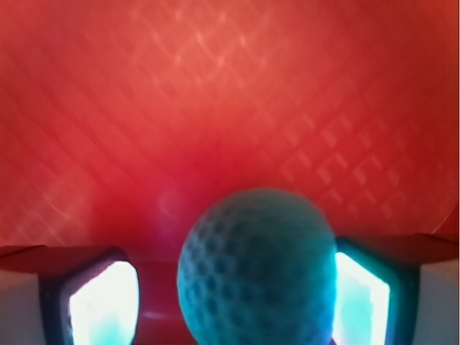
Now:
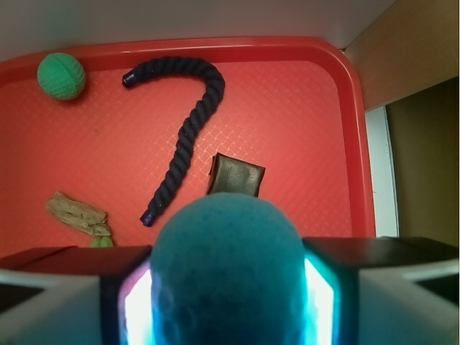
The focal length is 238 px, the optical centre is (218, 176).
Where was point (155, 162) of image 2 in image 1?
out of view
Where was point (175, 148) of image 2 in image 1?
out of view
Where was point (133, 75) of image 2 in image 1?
out of view
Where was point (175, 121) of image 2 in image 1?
out of view
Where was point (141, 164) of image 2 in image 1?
out of view
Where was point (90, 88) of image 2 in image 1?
out of view
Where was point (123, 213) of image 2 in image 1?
out of view
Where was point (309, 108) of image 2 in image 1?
out of view
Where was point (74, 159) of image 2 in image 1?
out of view
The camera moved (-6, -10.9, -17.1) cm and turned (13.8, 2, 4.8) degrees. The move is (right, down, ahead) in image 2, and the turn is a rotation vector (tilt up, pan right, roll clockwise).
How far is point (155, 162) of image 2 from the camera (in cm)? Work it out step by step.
Same point in image 1: out of view, so can't triangulate
Depth ≈ 22.2 cm
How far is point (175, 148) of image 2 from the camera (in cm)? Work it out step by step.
Same point in image 1: out of view, so can't triangulate
Depth ≈ 22.4 cm
